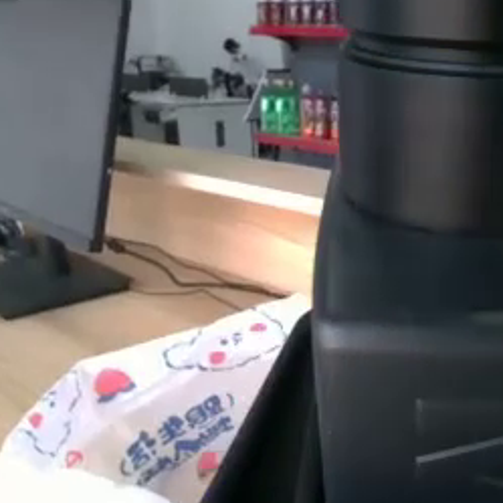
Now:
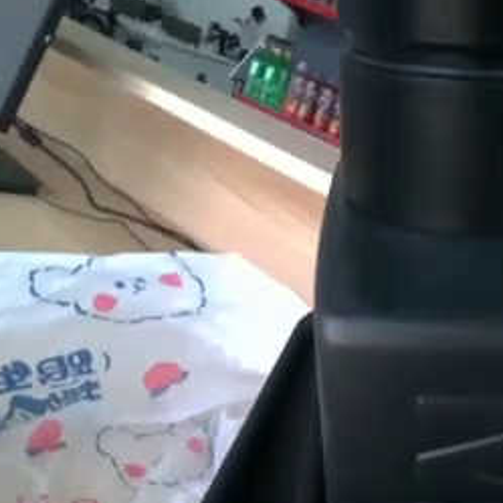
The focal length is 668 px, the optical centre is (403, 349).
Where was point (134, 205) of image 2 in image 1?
[209, 273]
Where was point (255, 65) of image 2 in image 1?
[265, 102]
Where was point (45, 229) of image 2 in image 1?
[156, 315]
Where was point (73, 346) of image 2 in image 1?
[205, 395]
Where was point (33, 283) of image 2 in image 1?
[167, 359]
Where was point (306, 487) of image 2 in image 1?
on the gripper
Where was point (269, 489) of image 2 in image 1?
on the gripper
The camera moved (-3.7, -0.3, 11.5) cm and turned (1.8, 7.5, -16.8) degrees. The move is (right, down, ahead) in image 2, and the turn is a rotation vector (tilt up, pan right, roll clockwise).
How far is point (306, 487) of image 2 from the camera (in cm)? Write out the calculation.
In image 1: it moves with the camera, so can't triangulate
Depth ≈ 8.4 cm
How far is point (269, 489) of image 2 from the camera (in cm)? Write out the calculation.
In image 1: it moves with the camera, so can't triangulate
Depth ≈ 8.5 cm
